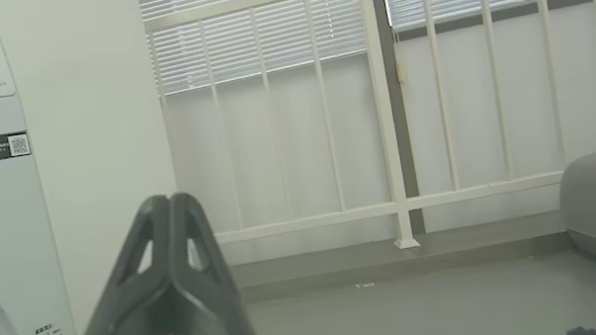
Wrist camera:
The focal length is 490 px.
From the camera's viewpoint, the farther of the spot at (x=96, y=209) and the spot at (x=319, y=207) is the spot at (x=319, y=207).
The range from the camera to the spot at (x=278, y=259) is two hundred three centimetres.
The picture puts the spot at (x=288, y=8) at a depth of one hundred eighty centimetres.
